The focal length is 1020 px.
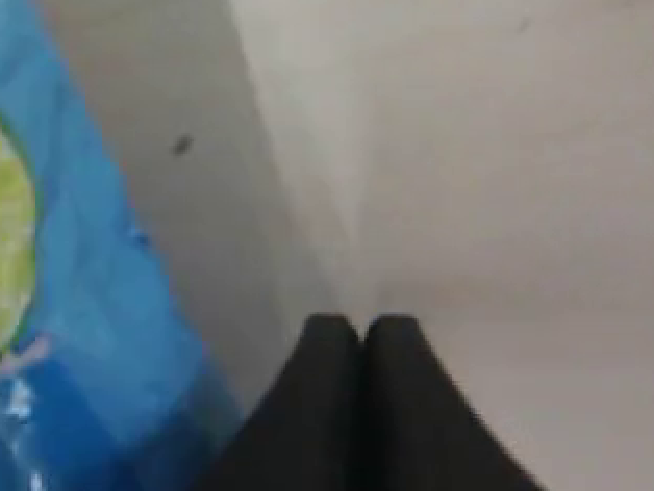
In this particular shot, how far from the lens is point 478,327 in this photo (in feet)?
0.454

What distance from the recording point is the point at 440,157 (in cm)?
13.1

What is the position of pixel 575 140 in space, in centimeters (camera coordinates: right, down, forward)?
(3.1, -1.3, 12.9)

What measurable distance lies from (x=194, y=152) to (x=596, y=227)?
0.173 ft

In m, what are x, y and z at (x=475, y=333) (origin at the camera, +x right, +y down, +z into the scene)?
(0.020, 0.012, 0.139)

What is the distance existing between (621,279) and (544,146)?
21mm

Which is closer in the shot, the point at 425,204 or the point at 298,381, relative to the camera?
the point at 298,381

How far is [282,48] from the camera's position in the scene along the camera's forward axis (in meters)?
0.128

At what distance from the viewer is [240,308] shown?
0.140 meters

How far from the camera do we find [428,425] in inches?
3.69

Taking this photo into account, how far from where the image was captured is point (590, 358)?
13.8cm

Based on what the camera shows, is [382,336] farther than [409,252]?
No

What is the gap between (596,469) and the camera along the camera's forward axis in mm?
143

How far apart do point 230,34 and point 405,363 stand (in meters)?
0.049

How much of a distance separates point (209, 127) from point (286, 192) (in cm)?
1.3

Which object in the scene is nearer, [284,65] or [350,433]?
[350,433]

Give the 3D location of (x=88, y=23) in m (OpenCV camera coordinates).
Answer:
(-0.031, -0.028, 0.129)

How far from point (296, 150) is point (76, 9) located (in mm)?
33

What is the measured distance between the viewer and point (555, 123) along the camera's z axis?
0.128 m

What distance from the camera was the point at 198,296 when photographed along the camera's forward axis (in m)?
0.142
